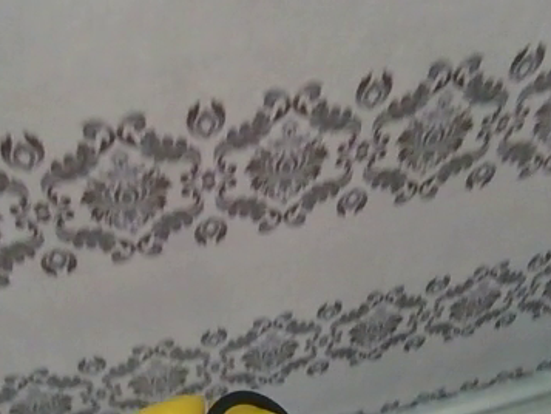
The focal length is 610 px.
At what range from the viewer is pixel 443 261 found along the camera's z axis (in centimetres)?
31.0

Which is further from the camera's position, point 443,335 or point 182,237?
point 443,335

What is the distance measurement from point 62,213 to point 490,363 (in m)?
0.317

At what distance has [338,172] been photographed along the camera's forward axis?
23.8cm

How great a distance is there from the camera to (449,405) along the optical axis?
1.395 feet

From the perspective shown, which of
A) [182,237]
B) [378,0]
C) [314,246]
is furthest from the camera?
[314,246]

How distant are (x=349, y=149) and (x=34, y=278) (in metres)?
0.130

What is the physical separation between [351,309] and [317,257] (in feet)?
0.179

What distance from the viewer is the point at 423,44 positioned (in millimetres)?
208

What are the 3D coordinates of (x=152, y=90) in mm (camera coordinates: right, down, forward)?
(-38, -36, 184)

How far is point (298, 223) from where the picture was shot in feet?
0.828

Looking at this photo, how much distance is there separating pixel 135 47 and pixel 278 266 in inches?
5.03

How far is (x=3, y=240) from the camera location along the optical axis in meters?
0.206

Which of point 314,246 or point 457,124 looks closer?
point 457,124

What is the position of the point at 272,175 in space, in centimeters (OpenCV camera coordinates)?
(-0.1, -1.2, 22.8)

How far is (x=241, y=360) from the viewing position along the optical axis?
0.317 meters

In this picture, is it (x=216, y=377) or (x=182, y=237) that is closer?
(x=182, y=237)

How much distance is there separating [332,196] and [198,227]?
0.055 meters

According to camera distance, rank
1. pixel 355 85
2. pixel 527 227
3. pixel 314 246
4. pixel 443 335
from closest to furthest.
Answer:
1. pixel 355 85
2. pixel 314 246
3. pixel 527 227
4. pixel 443 335

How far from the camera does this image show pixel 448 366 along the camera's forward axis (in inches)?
15.81

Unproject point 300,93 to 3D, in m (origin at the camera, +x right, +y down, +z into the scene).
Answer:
(0.008, -0.038, 0.205)

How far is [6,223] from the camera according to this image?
0.201 metres

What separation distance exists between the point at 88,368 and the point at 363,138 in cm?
16.4
